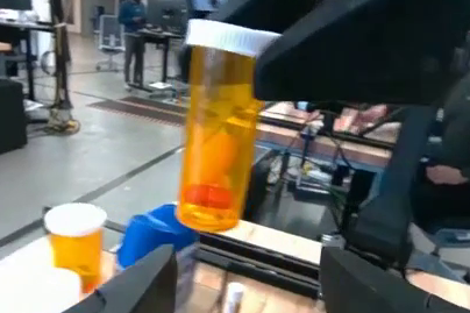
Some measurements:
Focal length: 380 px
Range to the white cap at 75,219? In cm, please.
31.1cm.
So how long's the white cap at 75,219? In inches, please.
1.9in.
